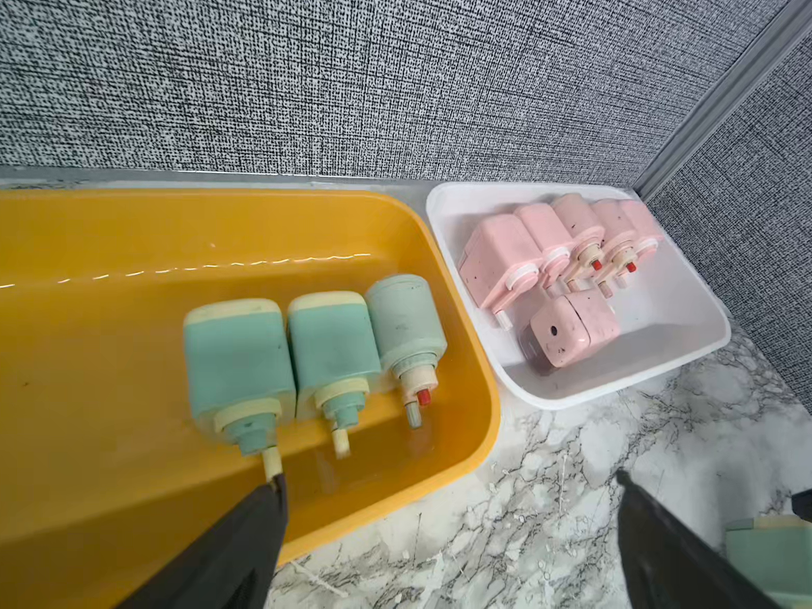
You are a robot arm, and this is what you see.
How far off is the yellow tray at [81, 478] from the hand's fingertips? approx. 10.0 inches
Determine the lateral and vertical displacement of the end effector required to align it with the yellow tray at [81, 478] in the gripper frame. left: 8.7 inches, then down: 3.8 inches
